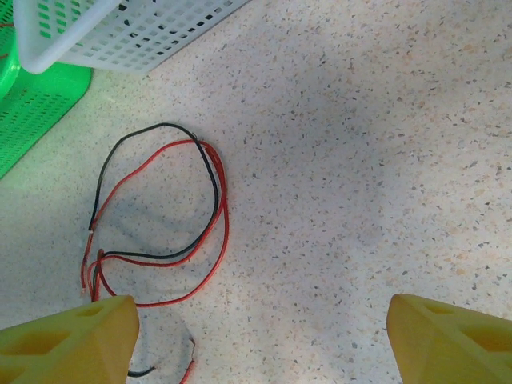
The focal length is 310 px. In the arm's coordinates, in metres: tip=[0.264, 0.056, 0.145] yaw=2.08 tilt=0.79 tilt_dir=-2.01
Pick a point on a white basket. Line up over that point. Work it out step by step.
White basket: at (116, 35)
Going straight down, the gripper lands at: (364, 272)
Offset right in the image ≈ -0.164 m
Offset up in the image ≈ 0.187 m
Image right, in the arm's axes = (cos(yaw), sin(yaw)) = (cos(2.08), sin(2.08)) = (-0.487, 0.873)
Image up, in the arm's axes = (-sin(yaw), cos(yaw)) = (-0.873, -0.487)
Move = offset right * image right + offset up * image up = -0.164 * (-0.487, 0.873) + 0.187 * (-0.873, -0.487) = (-0.083, -0.234) m
Target = tip + move = (0.264, 0.056) + (-0.083, -0.234) = (0.181, -0.178) m
Length of the move = sqrt((-0.083)^2 + (-0.234)^2) = 0.248 m
Lined up to begin with (within 0.02 m)? 0.248 >= 0.02, so no
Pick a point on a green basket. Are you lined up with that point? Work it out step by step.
Green basket: at (34, 102)
Going straight down, the gripper lands at: (364, 272)
Offset right in the image ≈ -0.348 m
Offset up in the image ≈ 0.186 m
Image right, in the arm's axes = (cos(yaw), sin(yaw)) = (cos(2.08), sin(2.08)) = (-0.487, 0.873)
Image up, in the arm's axes = (-sin(yaw), cos(yaw)) = (-0.873, -0.487)
Move = offset right * image right + offset up * image up = -0.348 * (-0.487, 0.873) + 0.186 * (-0.873, -0.487) = (0.007, -0.394) m
Target = tip + move = (0.264, 0.056) + (0.007, -0.394) = (0.271, -0.338) m
Length of the move = sqrt(0.007^2 + (-0.394)^2) = 0.394 m
Lined up (within 0.02 m)? 0.394 >= 0.02, so no
